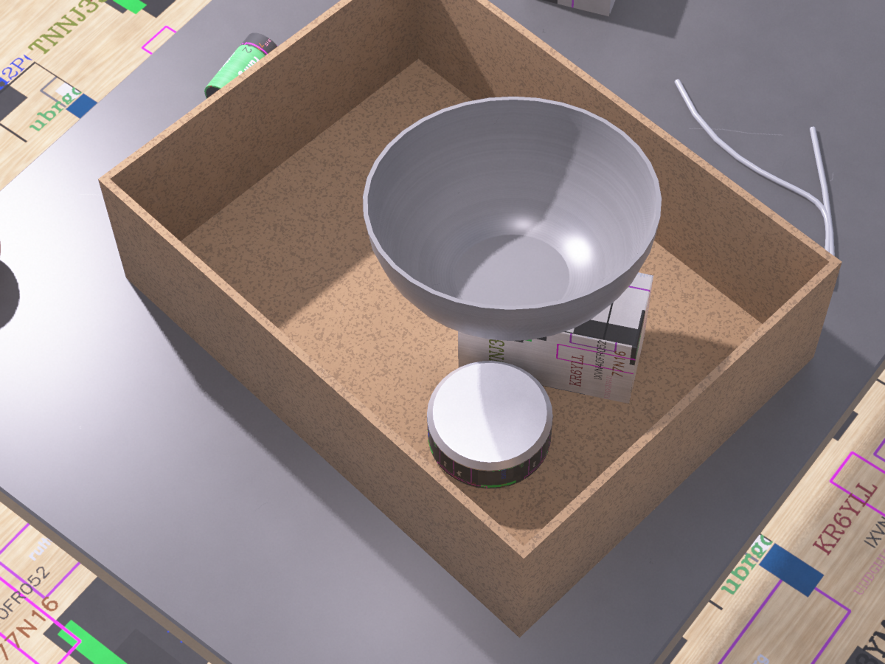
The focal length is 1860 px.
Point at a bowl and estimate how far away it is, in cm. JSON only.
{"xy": [512, 215], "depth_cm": 128.5}
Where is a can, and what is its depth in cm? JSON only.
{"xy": [489, 424], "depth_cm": 124.9}
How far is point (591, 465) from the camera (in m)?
1.271
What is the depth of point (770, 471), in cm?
127.0
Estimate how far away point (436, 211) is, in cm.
127.2
